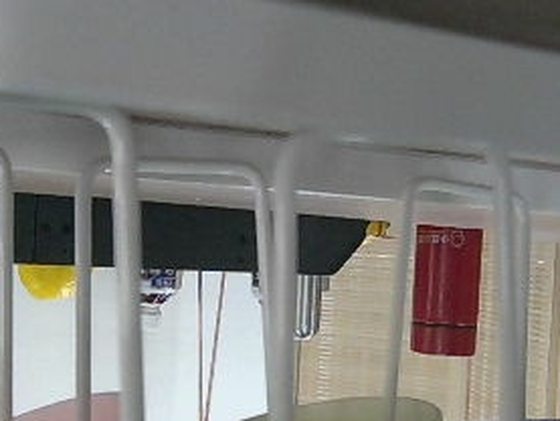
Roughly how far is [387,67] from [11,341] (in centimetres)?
12.0

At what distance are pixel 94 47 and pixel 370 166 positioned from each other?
0.552 feet

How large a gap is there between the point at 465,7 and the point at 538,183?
193 millimetres

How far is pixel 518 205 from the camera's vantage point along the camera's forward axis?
266 mm

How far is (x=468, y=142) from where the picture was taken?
121 mm

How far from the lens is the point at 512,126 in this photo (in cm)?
12.3

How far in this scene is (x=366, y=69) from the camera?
0.113m

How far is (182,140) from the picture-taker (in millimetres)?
237

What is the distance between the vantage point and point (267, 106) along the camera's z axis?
0.351ft

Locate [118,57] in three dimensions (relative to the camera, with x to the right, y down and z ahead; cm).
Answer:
(-1.7, -1.6, 9.9)

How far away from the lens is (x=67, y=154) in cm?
22.5

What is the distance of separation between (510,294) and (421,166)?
0.105 meters

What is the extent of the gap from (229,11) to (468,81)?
33mm

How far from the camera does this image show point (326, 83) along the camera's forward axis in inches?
4.35

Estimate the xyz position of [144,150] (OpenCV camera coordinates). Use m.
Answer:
(-0.034, -0.015, 0.240)

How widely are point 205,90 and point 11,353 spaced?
0.116 metres

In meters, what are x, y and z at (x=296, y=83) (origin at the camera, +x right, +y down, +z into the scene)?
(0.002, -0.014, 0.109)

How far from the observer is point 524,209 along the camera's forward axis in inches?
10.60
